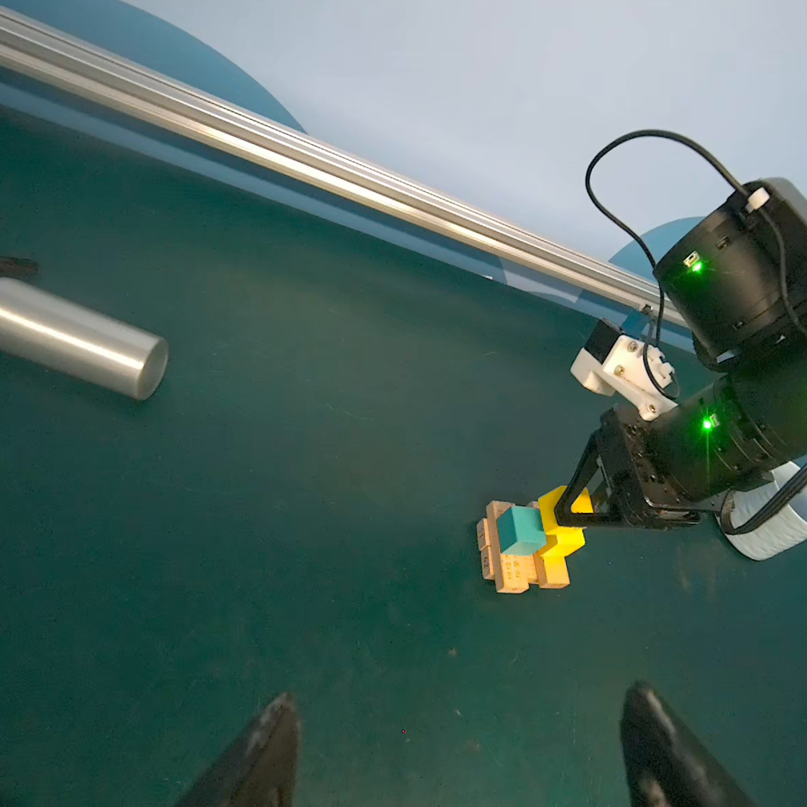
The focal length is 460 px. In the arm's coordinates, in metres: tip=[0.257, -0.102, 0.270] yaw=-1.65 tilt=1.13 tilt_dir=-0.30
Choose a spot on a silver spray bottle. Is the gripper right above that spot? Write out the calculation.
Silver spray bottle: pixel (60, 334)
Spot straight below the gripper: (278, 768)
Offset right in the picture ≈ -0.190 m
Offset up in the picture ≈ 0.221 m
Picture right, in the arm's axes = (cos(yaw), sin(yaw)) = (cos(-1.65), sin(-1.65)) = (-0.079, -0.997)
Picture up, in the arm's axes = (-sin(yaw), cos(yaw)) = (0.997, -0.079)
Move = offset right × picture right + offset up × picture up = -0.190 × (-0.079, -0.997) + 0.221 × (0.997, -0.079) = (0.235, 0.172) m
New position = tip + move = (0.257, -0.102) + (0.235, 0.172) = (0.492, 0.070) m
Distance to move = √(0.235² + 0.172²) = 0.291 m
Lined up (within 0.02 m)? 0.291 ≥ 0.02, so no
